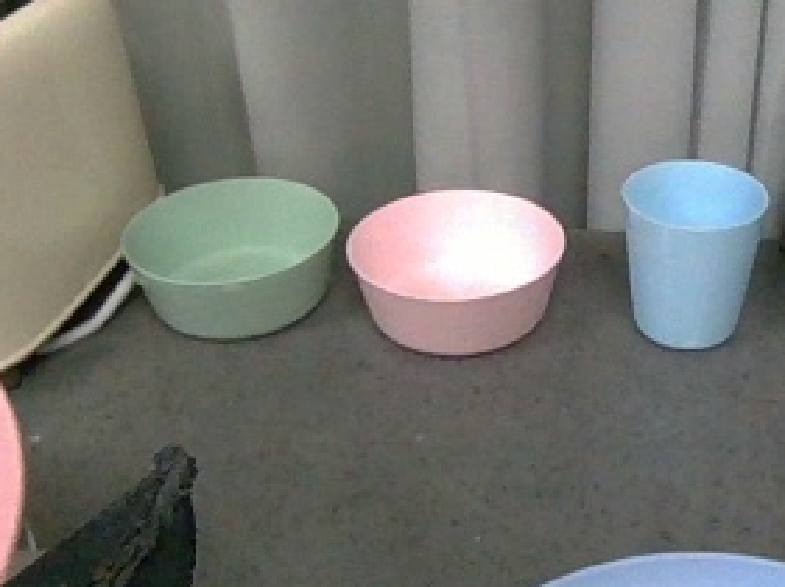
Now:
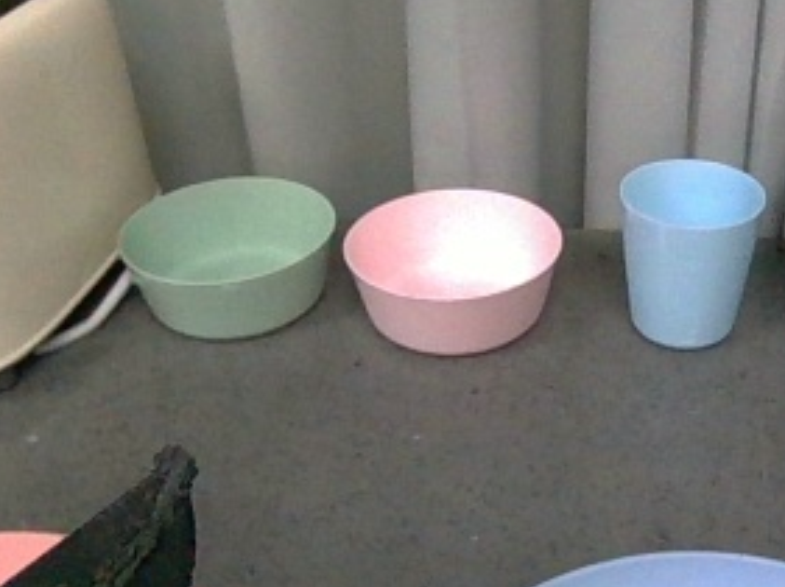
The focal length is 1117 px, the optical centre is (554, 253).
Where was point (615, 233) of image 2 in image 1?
[618, 234]
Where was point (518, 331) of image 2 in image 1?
[520, 332]
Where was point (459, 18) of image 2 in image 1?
[462, 19]
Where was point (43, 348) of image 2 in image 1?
[46, 347]
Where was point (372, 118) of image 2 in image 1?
[375, 119]
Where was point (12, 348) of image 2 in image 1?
[15, 347]
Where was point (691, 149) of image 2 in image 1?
[694, 150]
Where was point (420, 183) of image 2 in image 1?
[423, 183]
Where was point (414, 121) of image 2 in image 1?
[417, 122]
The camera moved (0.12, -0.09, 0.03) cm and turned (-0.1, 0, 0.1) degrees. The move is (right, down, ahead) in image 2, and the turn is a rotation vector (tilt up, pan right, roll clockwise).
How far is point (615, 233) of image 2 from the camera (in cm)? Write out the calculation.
In image 1: (618, 234)
Lens distortion: small
Without the rotation = (618, 234) rotated by (0.1, 0, -0.1) degrees = (618, 232)
Shift in x = 618 - 615 = 3 px, too small to triangulate
Depth by eye ≈ 70.1 cm
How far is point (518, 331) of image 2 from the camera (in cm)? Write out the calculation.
In image 1: (520, 332)
Lens distortion: small
Without the rotation = (520, 332) rotated by (0.1, 0, -0.1) degrees = (520, 330)
Shift in x = 520 - 518 = 2 px, too small to triangulate
Depth by eye ≈ 59.1 cm
